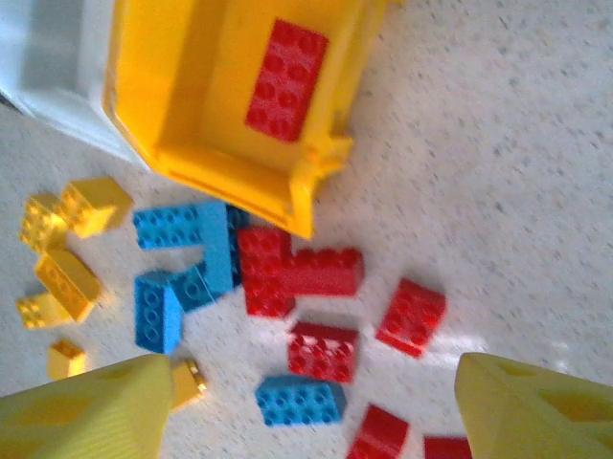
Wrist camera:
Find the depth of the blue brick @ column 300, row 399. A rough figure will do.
27cm
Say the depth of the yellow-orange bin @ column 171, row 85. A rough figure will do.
22cm
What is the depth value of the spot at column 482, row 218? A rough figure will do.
22cm
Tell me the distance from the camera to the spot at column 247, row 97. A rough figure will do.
25cm
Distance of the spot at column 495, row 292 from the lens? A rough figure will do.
23cm
